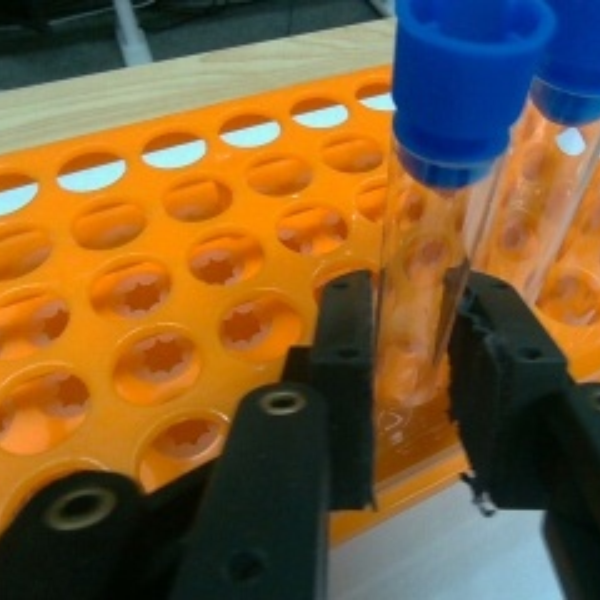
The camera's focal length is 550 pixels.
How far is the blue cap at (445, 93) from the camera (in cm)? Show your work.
Physical span ≈ 1.3 cm
Opposite edges: (393, 93), (526, 93)
Apparent span = 526 - 393 = 133 px
Distance = focal length * physical span / apparent span = 550 * 1.3 / 133 = 5.4 cm
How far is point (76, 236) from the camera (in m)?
0.134
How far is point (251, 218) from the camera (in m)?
0.138
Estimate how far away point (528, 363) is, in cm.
7.1
